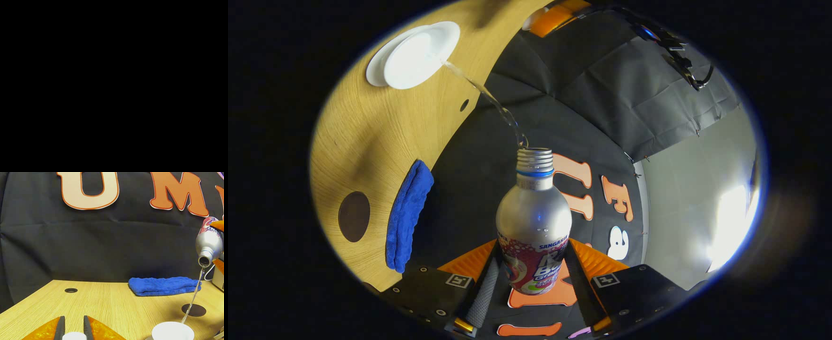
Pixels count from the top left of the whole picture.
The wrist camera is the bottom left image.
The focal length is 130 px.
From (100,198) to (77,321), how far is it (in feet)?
1.866

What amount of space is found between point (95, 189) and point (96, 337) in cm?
64.0

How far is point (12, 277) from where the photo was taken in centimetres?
55.3

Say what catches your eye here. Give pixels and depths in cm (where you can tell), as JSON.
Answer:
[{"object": "folded blue cloth", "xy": [163, 285], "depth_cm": 56.3}, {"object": "silver water bottle", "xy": [209, 243]}, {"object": "wooden table", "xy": [112, 307], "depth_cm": 40.8}, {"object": "open white teacup", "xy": [172, 334]}, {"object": "small white box", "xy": [221, 284]}, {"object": "coaster", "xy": [194, 309]}]

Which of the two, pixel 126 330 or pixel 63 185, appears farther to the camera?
pixel 63 185

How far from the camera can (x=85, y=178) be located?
536mm

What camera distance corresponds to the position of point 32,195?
51.9 centimetres

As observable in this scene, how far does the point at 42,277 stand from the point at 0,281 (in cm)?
24.4

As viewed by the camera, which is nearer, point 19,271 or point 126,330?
point 126,330

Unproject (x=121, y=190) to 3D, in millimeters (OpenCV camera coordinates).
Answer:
(67, -346, 552)

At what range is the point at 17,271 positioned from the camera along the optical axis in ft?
1.845

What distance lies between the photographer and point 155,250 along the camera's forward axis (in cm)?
63.4

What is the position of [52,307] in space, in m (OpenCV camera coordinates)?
(-0.181, 0.192, 0.356)

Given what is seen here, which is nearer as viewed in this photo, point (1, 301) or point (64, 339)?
point (64, 339)

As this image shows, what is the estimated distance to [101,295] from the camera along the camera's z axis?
0.509 meters

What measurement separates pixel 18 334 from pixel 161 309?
1.391 ft

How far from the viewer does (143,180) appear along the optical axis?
0.539m

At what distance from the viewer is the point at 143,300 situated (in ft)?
1.542
